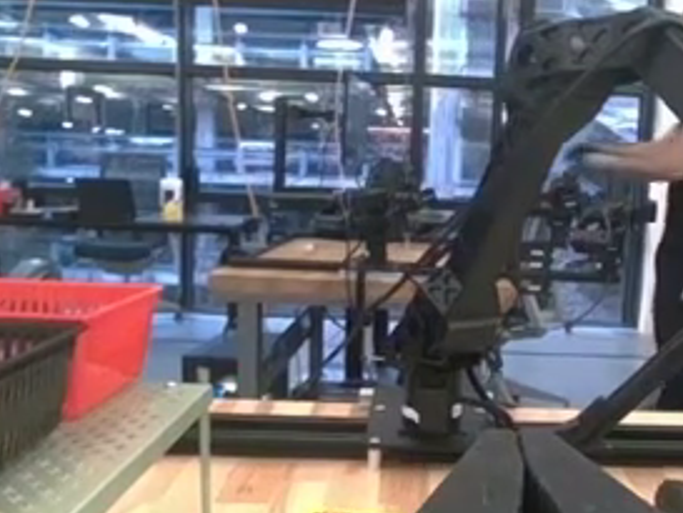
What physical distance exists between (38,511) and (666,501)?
31.0 centimetres

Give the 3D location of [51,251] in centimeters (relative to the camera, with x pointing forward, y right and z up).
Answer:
(401.8, -133.8, 1.2)

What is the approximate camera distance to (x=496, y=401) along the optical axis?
0.805m

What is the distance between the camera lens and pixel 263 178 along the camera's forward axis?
3.960 meters

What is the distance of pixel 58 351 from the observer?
0.392 m

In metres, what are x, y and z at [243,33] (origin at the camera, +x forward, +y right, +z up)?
(3.972, -0.435, 1.031)

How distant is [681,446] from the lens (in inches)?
29.92

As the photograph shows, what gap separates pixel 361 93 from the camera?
397.3cm

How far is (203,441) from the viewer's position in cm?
50.5

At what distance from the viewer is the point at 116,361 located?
0.476 meters

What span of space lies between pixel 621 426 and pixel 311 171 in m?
3.239

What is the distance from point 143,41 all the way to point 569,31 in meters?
3.645

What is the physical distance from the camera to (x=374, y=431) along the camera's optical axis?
30.61 inches

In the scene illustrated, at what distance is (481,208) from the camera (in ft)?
2.237

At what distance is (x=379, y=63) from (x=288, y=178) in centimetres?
70.2

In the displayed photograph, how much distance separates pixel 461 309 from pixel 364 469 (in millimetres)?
175

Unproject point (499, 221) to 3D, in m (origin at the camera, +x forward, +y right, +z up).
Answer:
(0.674, 0.134, 0.029)

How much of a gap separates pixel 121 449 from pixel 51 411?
0.122 feet
